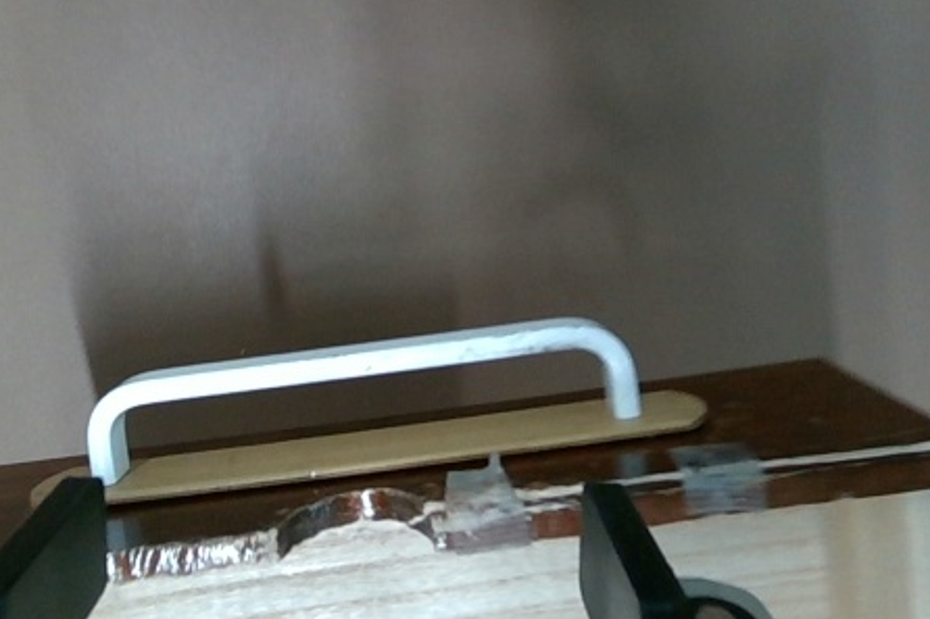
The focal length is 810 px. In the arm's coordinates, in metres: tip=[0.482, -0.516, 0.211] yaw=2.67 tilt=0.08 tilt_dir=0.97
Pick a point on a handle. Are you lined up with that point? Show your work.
Handle: pixel (372, 367)
Where the gripper would land: (365, 356)
Offset right in the picture ≈ 0.003 m
Offset up in the picture ≈ -0.003 m
Picture right, in the arm's axes = (cos(yaw), sin(yaw)) = (cos(2.67), sin(2.67)) = (-0.891, 0.454)
Picture up, in the arm's axes = (-sin(yaw), cos(yaw)) = (-0.454, -0.891)
Move = offset right × picture right + offset up × picture up = 0.003 × (-0.891, 0.454) + (-0.003) × (-0.454, -0.891) = (-0.001, 0.004) m
Target = tip + move = (0.482, -0.516) + (-0.001, 0.004) = (0.481, -0.512) m
Length of the move = √((-0.001)² + 0.004²) = 0.004 m
Lined up (within 0.02 m)? 0.004 < 0.02, so yes
